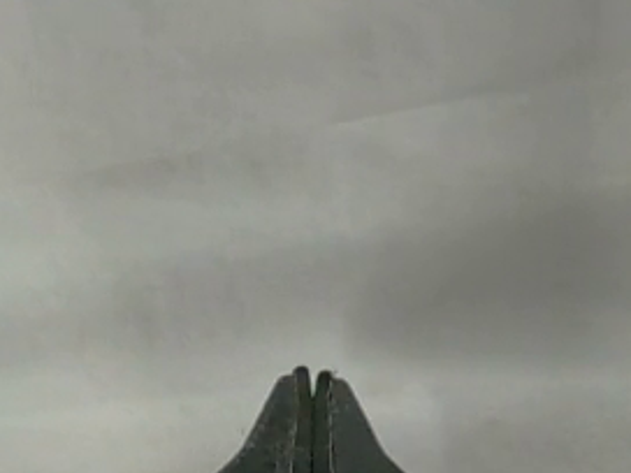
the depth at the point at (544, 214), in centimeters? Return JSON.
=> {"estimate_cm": 16.9}
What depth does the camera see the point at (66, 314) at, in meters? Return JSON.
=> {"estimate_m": 0.197}
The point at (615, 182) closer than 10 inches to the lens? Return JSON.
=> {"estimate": true}
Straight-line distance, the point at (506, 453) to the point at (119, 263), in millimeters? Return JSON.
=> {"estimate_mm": 89}
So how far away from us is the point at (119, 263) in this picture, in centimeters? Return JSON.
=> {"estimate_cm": 19.2}
